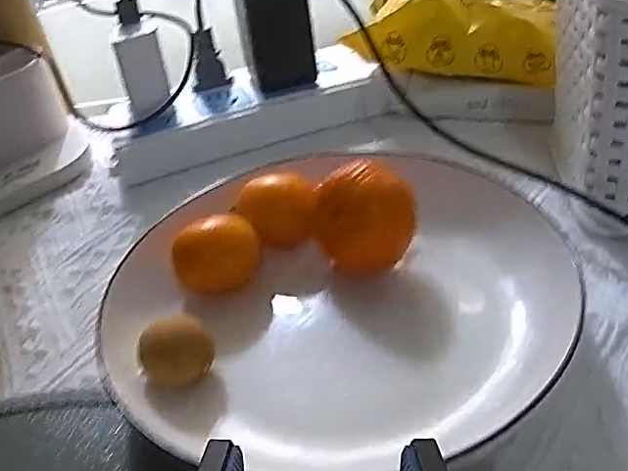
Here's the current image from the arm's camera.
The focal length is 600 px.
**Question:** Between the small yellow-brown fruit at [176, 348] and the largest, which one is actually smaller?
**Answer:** The small yellow-brown fruit.

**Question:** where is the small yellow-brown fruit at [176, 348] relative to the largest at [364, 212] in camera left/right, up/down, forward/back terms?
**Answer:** Left: 0.066 metres / down: 0.050 metres / back: 0.031 metres.

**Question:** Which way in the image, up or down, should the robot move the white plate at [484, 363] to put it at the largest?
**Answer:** Up.

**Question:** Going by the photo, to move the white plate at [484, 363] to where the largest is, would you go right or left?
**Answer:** Left.

